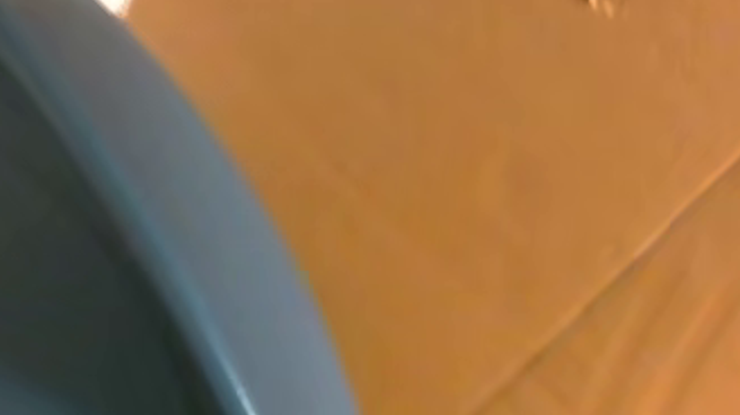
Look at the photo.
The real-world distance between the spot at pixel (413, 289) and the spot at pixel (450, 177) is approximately 89 mm.
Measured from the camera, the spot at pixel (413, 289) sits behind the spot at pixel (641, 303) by 81 mm.
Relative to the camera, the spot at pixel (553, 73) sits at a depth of 425 mm.
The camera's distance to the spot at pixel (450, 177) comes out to 477 mm.
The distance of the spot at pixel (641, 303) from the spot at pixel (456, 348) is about 134 mm.
